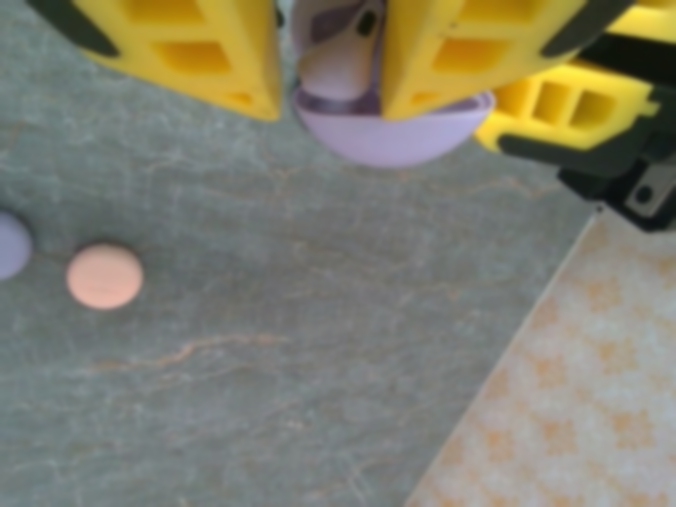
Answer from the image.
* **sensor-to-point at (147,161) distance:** 29.8 cm
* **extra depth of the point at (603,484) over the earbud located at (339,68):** 45.7 cm
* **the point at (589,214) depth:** 58.1 cm
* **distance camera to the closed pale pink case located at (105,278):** 29.6 cm
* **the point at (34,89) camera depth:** 25.4 cm
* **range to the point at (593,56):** 11.2 cm
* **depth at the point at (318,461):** 51.6 cm
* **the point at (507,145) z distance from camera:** 11.8 cm
